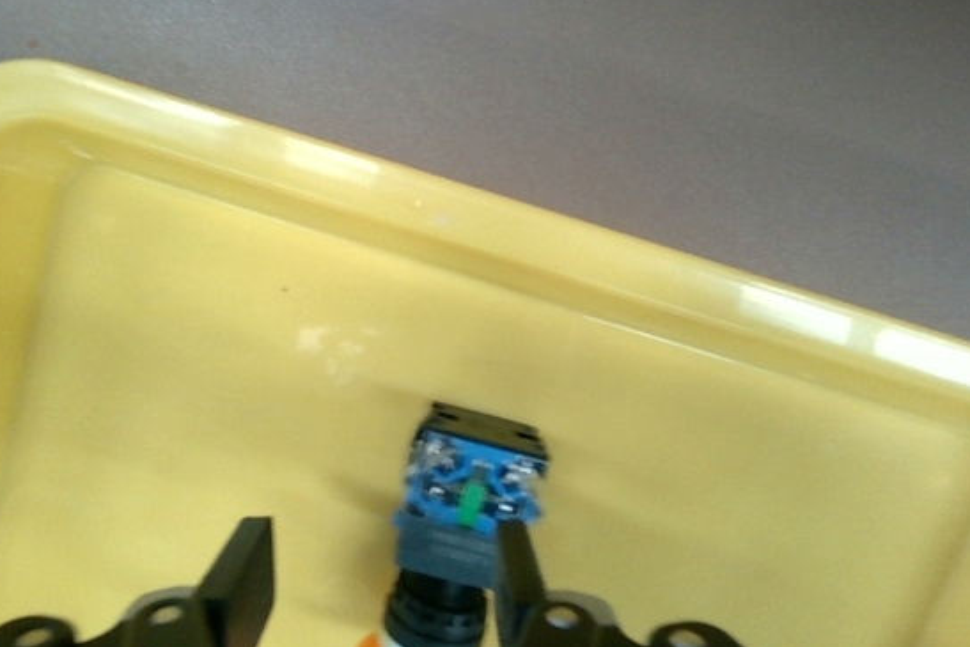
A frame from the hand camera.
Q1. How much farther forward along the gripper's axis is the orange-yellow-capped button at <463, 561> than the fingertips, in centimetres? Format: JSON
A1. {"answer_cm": 1.2}

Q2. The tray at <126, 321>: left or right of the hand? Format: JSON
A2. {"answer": "left"}

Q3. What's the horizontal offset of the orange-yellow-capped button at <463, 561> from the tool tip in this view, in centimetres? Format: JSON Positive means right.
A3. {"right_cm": 1.9}

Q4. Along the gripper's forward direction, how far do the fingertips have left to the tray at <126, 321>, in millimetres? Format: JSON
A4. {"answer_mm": 46}

